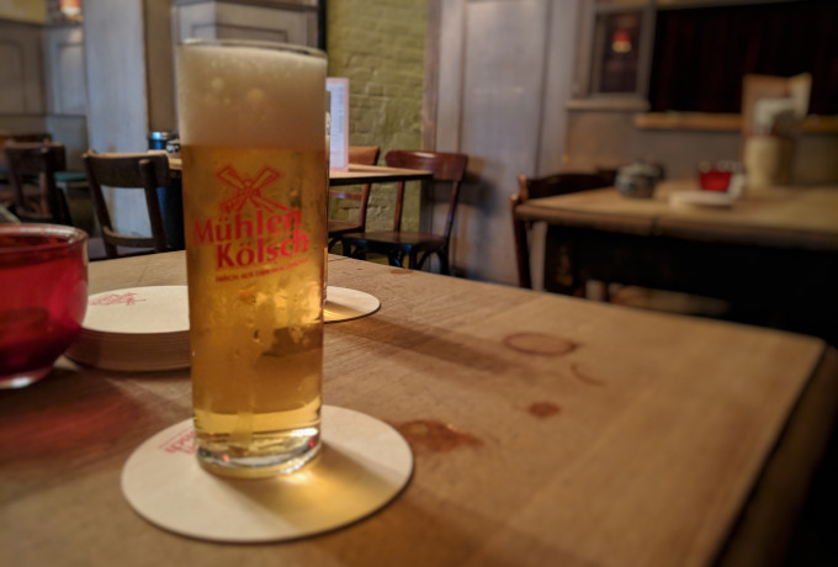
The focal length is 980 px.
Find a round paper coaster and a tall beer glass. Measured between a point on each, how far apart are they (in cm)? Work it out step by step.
Round paper coaster: pixel (277, 499), depth ≈ 34.0 cm
Tall beer glass: pixel (255, 252), depth ≈ 35.1 cm
Gap across the image ≈ 8.7 cm
Depth gap = 35.1 − 34.0 = 1.1 cm
Distance = √(gap across the image² + depth gap²) = √(8.7² + 1.1²) = 8.8 cm
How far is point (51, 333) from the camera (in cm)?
42.2
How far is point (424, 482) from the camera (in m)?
0.355
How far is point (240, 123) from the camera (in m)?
0.344
